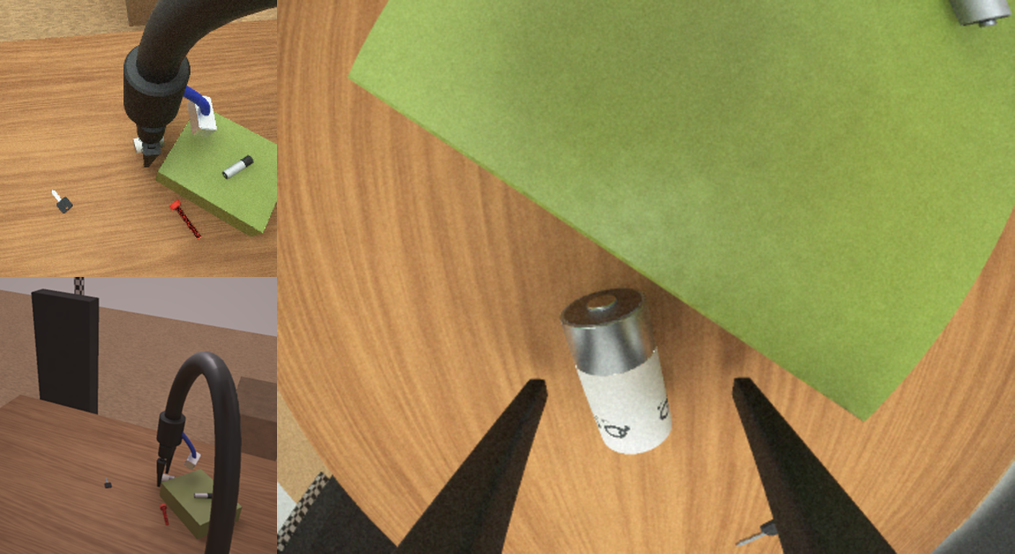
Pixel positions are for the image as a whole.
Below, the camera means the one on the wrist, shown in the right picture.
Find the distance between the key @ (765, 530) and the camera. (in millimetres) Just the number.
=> 165
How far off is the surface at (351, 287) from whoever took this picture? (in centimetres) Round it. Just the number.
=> 11
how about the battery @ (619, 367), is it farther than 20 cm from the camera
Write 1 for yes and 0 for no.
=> 0
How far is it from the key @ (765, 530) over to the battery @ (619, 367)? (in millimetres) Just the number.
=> 179
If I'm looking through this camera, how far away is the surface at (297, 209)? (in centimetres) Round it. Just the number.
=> 9
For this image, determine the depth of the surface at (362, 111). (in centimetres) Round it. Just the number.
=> 8
